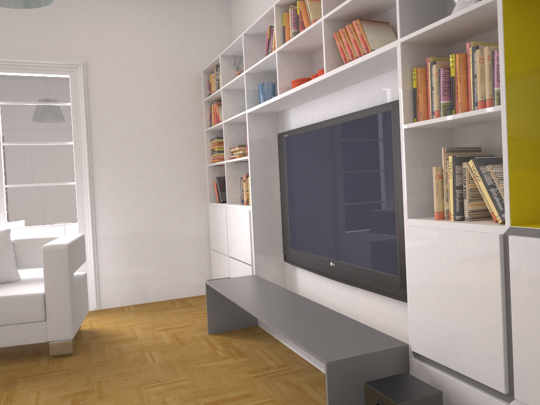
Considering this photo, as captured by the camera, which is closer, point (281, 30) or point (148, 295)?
point (281, 30)

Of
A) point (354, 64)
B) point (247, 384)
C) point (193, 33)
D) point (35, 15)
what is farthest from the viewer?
point (193, 33)

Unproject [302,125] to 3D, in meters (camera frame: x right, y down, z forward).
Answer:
(0.26, -0.52, 3.63)

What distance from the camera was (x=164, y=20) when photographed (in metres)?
5.02

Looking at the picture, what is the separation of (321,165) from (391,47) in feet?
3.91

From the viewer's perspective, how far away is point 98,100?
476 cm

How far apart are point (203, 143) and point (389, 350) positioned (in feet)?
11.7

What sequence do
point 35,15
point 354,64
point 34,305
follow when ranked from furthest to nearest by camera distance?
point 35,15 > point 34,305 > point 354,64

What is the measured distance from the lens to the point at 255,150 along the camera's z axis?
3.98m

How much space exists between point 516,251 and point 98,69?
14.2 ft

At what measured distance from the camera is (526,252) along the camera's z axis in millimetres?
1553

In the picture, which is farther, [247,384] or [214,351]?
[214,351]

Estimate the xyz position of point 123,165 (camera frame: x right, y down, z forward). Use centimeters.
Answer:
(-152, -28, 486)

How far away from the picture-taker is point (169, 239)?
16.5 ft

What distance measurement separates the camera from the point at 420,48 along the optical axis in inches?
84.7

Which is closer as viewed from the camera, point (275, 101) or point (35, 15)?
point (275, 101)

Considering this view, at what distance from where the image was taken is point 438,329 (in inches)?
76.8

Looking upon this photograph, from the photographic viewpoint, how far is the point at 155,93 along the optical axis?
498cm

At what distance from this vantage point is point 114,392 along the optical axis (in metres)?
2.81

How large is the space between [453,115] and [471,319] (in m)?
0.79

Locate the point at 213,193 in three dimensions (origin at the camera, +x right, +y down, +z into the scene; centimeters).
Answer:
(-63, 1, 522)

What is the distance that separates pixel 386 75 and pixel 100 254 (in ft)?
11.3

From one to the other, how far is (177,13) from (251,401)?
4070 mm
